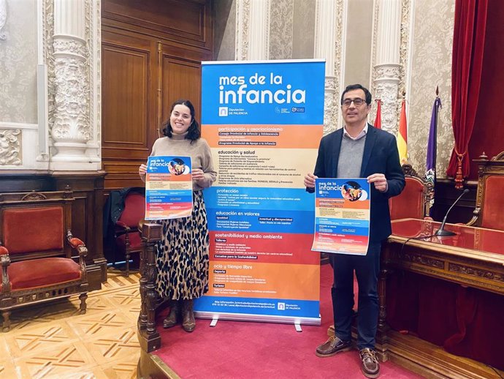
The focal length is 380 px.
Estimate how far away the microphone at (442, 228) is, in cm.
229.7
